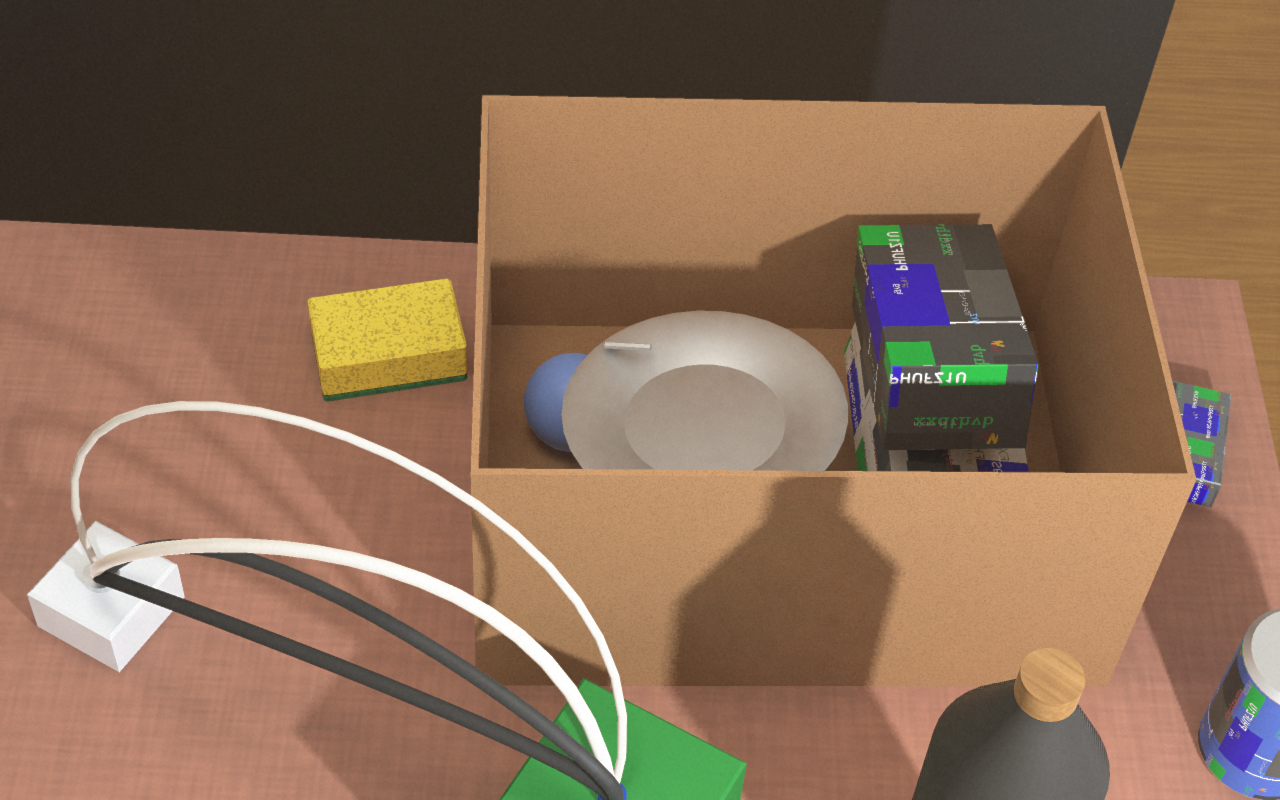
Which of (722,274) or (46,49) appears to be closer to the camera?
(722,274)

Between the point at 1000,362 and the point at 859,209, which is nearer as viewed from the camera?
the point at 1000,362

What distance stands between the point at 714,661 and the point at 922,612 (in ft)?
0.437

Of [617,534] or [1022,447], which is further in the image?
[1022,447]

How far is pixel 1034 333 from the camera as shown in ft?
4.889

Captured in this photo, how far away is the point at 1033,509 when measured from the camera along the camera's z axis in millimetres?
1157

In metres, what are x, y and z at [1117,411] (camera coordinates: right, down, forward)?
(0.296, 0.007, 1.279)

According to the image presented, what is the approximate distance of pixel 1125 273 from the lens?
1264 millimetres

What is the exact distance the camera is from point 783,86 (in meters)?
1.871

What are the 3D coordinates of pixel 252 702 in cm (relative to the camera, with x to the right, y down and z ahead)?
(-23.9, 18.7, 127.3)

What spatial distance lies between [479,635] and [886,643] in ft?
0.816

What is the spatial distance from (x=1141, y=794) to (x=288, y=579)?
1.753 feet

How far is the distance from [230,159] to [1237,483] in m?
1.006

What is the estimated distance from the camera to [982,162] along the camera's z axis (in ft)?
4.457

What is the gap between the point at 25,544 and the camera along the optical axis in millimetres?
1338

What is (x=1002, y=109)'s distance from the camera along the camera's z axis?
1322 millimetres

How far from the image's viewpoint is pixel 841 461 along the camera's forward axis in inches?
55.50
